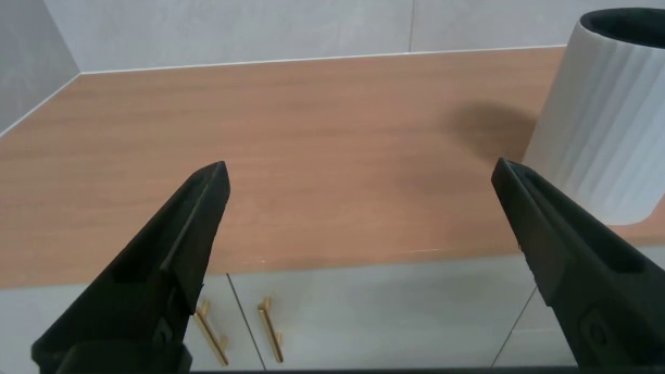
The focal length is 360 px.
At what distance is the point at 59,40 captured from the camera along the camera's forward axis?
76.4cm

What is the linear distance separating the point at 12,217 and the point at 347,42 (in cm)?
68.9

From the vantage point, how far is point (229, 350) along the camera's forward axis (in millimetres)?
526

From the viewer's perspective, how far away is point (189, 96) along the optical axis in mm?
710

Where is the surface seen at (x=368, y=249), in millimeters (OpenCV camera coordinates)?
(41, 70, 395)

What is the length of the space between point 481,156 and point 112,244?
19.91 inches

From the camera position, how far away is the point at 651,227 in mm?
406

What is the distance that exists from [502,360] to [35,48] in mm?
1084

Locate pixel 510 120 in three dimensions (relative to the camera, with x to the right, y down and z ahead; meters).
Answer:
(0.306, -0.115, 0.601)

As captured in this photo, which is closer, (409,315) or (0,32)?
(409,315)

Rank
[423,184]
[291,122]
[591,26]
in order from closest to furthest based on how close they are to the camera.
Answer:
1. [591,26]
2. [423,184]
3. [291,122]

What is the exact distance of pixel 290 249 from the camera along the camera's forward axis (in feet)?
1.31

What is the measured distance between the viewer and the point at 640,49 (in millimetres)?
301

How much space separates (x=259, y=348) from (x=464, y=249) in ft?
1.11

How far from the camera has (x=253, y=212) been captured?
0.45 meters

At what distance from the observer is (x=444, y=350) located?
1.945 ft

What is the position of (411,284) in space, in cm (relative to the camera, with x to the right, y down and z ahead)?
(9.6, 11.8, 42.7)

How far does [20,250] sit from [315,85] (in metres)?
0.54

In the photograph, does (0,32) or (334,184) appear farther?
(0,32)

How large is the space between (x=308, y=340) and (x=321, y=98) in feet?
1.42

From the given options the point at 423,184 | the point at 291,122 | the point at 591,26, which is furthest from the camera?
the point at 291,122

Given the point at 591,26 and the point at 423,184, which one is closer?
the point at 591,26

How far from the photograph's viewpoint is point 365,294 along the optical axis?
17.11 inches
